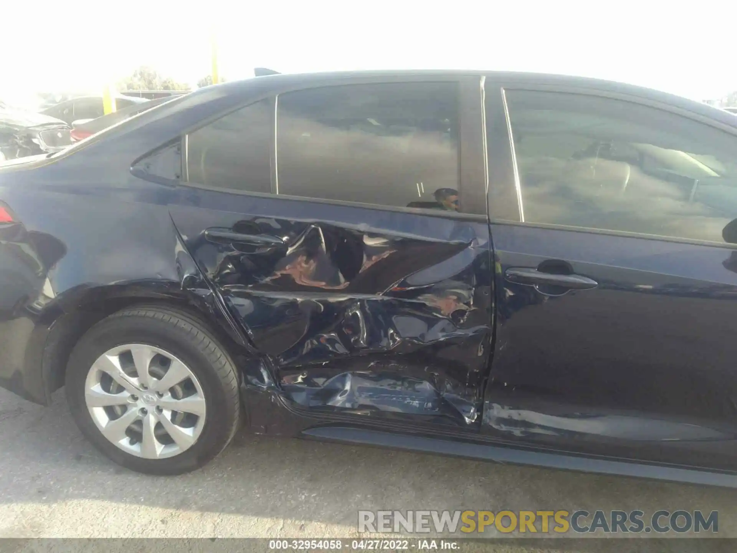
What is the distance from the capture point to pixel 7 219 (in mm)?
2119

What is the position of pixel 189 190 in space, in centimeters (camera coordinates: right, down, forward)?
(-70, -34, 208)

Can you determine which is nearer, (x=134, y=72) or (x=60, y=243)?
(x=60, y=243)

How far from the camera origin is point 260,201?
202 cm

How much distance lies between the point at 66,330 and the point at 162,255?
56cm

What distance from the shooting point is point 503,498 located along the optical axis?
224 centimetres

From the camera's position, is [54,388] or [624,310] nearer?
[624,310]

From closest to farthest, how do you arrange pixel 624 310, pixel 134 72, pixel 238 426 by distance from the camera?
1. pixel 624 310
2. pixel 238 426
3. pixel 134 72

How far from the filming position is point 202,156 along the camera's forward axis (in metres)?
2.12

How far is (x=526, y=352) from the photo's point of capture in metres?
1.92

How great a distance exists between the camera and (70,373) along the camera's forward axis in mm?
2195

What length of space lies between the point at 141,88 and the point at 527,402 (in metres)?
24.8

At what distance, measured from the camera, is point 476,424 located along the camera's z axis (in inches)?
79.8

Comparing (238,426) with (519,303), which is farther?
(238,426)

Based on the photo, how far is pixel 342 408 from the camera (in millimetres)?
2111

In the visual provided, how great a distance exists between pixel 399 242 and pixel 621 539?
57.5 inches

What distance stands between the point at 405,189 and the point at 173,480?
1.60 meters

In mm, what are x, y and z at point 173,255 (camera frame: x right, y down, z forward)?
(-748, -82, 2027)

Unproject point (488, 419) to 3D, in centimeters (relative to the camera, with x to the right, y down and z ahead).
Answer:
(46, 55, 202)

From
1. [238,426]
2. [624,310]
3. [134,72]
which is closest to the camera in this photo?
[624,310]

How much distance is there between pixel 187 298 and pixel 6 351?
2.72 ft

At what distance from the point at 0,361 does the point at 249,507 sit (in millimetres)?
1203

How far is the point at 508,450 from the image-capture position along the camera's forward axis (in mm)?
2029
